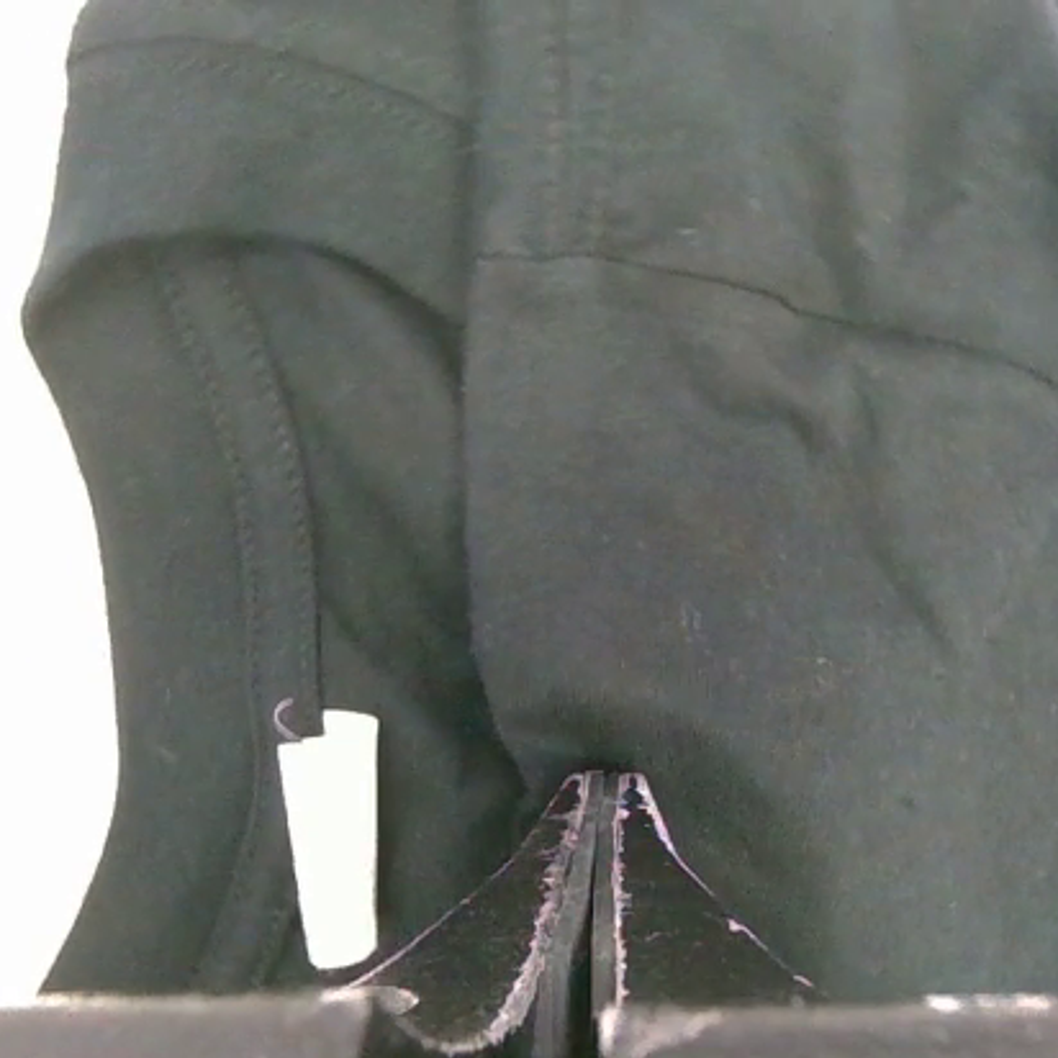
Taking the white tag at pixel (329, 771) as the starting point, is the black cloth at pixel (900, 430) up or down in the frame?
Up.

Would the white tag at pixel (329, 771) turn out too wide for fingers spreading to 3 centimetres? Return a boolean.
False

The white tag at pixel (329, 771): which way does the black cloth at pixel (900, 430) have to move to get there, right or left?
Left.

